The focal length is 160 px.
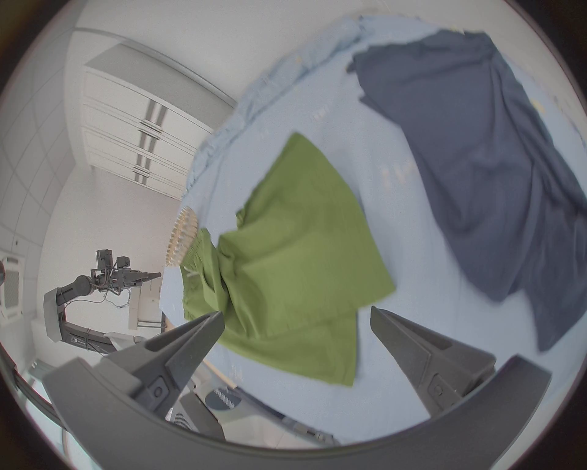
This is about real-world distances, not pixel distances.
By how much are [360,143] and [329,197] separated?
0.108m

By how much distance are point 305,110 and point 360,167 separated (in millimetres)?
273

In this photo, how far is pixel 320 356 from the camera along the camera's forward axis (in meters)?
0.161

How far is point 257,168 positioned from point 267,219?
224mm

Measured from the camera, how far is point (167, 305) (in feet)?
2.442

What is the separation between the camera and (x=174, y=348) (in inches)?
1.83

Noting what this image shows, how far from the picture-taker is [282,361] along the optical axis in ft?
0.606

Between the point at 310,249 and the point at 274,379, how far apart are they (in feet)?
0.703

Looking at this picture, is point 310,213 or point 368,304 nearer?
point 368,304

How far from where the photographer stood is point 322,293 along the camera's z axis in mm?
190

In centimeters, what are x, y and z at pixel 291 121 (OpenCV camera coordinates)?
(-0.4, -30.9, 37.2)

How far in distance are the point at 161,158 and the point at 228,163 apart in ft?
5.043

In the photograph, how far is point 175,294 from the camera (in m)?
0.649

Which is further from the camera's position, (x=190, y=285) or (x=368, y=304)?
(x=190, y=285)

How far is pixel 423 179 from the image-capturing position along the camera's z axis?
0.471ft

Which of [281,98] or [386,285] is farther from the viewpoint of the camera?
[281,98]

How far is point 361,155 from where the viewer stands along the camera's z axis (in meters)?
0.211

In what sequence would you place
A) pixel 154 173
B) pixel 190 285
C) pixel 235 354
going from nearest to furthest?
pixel 235 354 < pixel 190 285 < pixel 154 173

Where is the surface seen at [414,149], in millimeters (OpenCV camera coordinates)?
(152, -107, 152)

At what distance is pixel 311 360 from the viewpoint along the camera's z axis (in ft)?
0.541

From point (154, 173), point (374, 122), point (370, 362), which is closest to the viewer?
point (370, 362)

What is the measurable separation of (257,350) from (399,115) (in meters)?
0.420

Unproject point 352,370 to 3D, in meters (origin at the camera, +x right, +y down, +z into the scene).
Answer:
(0.065, 0.148, 0.135)
